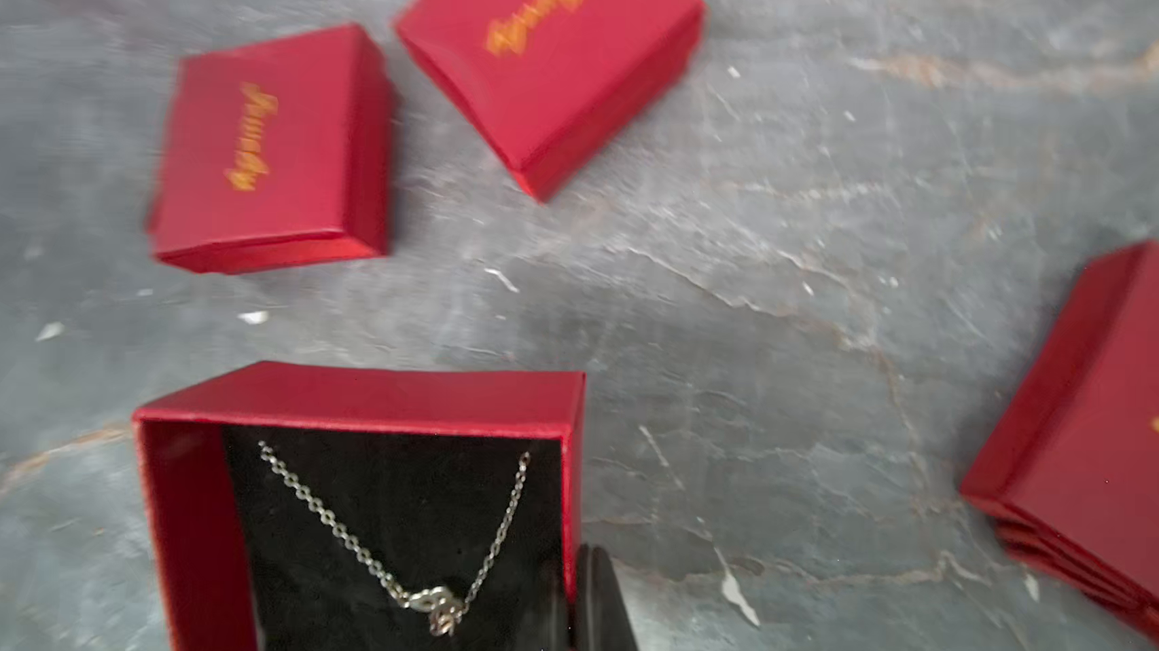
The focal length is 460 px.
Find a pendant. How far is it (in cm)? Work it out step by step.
Pixel: (434, 601)
Edges: (419, 591), (456, 626)
Span in pixels = sqrt((456 - 419)**2 + (626 - 591)**2) = 51 px
Physical span ~ 1.1 cm
Distance from the camera = focal length * physical span / span in pixels = 460 * 1.1 / 51 = 9.9 cm
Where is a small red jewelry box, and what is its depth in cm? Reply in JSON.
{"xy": [244, 644], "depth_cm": 10.1}
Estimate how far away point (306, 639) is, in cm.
10.2
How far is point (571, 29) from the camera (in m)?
0.16
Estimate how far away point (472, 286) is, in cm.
18.8
